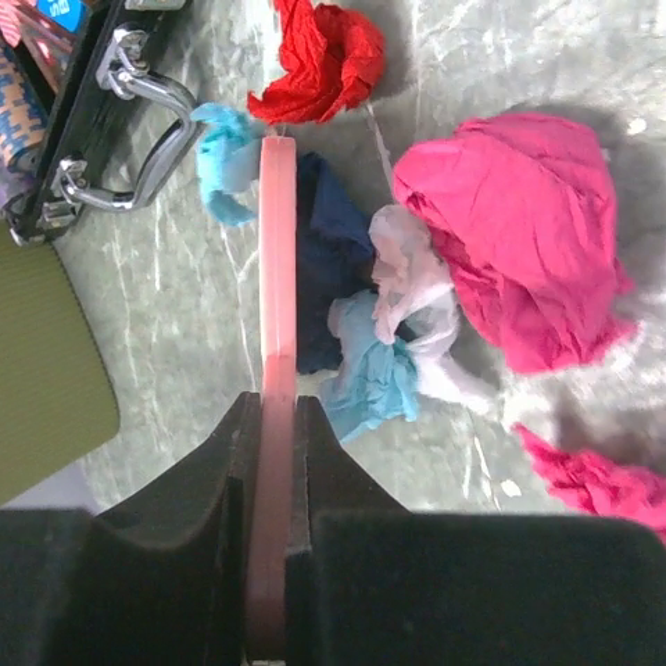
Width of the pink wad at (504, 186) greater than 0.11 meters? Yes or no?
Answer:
No.
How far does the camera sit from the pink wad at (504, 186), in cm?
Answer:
Somewhere near 14.4 centimeters.
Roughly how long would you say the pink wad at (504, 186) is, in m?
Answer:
Looks like 0.068 meters.
